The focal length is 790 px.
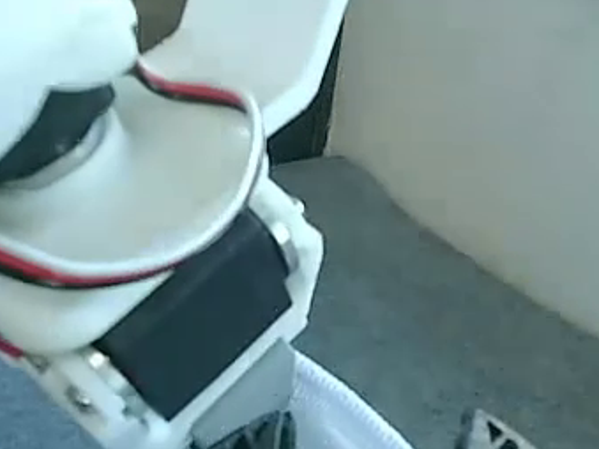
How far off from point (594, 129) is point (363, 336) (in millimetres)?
208

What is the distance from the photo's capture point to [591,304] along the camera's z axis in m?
0.553

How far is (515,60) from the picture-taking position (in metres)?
0.578

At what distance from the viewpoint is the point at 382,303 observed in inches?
22.28

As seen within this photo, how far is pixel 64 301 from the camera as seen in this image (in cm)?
14.8

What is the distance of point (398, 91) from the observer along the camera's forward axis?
69.2cm

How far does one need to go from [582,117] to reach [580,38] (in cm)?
5.2

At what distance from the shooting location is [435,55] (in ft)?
2.121

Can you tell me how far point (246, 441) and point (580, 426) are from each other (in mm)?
399

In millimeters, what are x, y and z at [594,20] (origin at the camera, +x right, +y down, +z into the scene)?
(191, -132, 515)

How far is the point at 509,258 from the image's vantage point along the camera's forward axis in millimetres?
612

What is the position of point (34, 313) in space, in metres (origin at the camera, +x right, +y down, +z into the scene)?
(-0.048, 0.016, 0.148)

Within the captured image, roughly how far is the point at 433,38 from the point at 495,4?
7.1 cm

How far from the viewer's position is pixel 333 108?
0.777 meters

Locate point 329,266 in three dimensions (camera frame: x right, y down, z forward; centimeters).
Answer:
(2.3, 3.2, 60.4)

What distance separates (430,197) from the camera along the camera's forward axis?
67.8cm

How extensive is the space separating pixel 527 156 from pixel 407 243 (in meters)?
0.125

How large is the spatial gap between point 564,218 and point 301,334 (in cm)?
20.9
